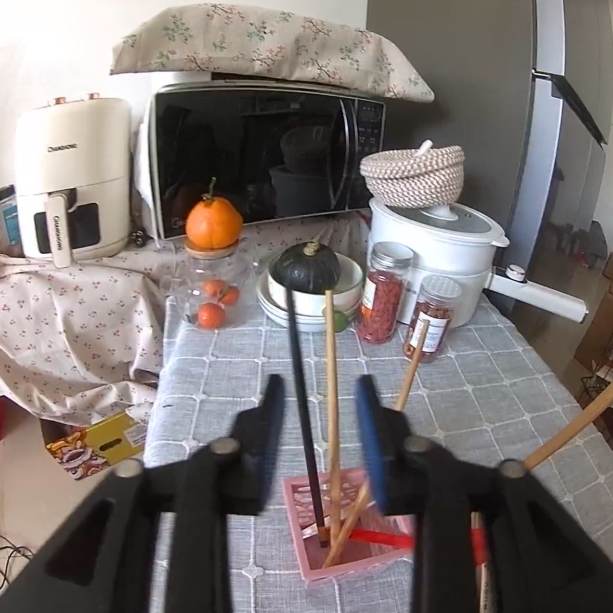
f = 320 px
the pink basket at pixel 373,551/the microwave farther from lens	The microwave.
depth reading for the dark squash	47.1 centimetres.
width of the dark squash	10.7 centimetres.
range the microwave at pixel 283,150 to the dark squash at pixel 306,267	22.1 centimetres.
